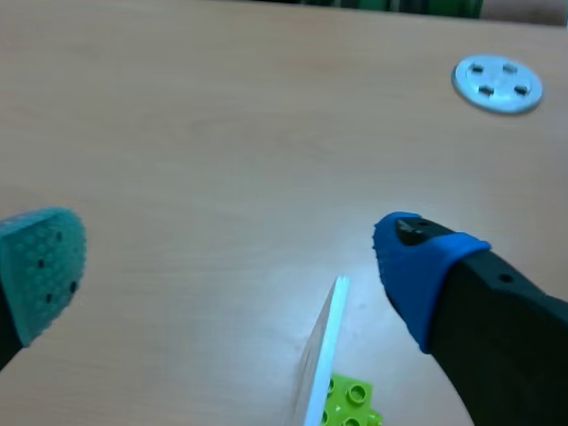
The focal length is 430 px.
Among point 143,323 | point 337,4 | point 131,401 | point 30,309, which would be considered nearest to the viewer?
point 30,309

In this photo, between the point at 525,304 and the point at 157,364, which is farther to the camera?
the point at 157,364

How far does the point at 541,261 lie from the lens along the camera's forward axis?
30.5 cm

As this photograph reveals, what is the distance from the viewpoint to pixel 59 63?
38.9 cm

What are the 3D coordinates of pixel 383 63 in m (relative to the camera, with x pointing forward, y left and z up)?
(0.418, -0.096, 0.144)

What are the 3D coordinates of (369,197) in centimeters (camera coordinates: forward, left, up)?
(32.6, -6.4, 1.2)

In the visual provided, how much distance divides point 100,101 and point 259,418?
11.22 inches

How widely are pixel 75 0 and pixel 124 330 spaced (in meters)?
0.375

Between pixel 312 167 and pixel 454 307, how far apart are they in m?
0.252

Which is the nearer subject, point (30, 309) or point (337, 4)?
point (30, 309)

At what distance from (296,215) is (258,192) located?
0.034 metres

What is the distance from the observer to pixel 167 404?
0.235 metres

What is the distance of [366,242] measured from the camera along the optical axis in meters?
0.304

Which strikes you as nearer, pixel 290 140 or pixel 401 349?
pixel 401 349

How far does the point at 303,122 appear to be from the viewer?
1.199ft

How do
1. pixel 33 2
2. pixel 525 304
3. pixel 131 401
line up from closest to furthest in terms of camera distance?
pixel 525 304 → pixel 131 401 → pixel 33 2

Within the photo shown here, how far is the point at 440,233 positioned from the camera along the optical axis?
9.9cm

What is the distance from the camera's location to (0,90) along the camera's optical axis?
1.194 feet

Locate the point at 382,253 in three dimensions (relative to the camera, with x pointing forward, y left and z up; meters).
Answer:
(0.120, -0.027, -0.011)

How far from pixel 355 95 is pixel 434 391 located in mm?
252

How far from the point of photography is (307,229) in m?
0.306

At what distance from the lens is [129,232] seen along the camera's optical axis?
29.4cm

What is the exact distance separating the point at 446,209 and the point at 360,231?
0.071 meters
